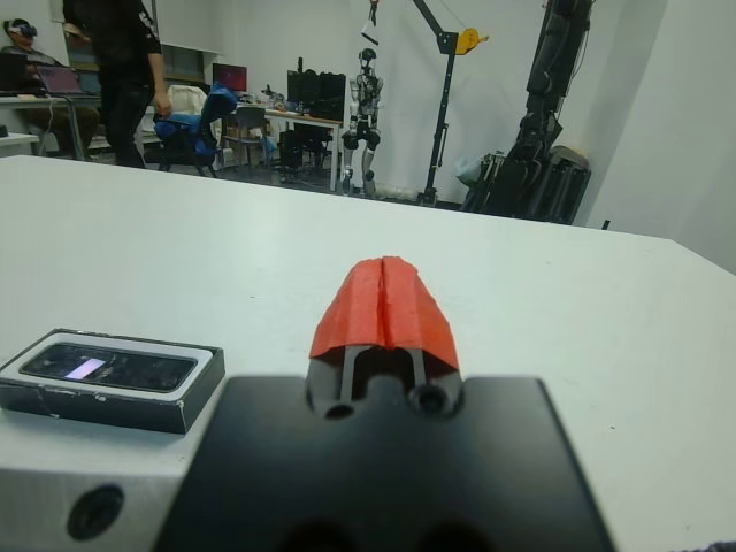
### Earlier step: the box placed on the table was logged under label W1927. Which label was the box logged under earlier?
The box was logged under label W1927.

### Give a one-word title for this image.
Gripper

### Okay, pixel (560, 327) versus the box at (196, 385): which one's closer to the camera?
the box at (196, 385)

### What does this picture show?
A gripper with red-covered fingertips reaches over a white table with a small black and white box on it, while people, desks and a humanoid robot are visible in the room behind.

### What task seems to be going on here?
The gripper may be about to handle the small box on the table, though it isn't holding anything yet.

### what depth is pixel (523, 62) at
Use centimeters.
264.8 centimeters

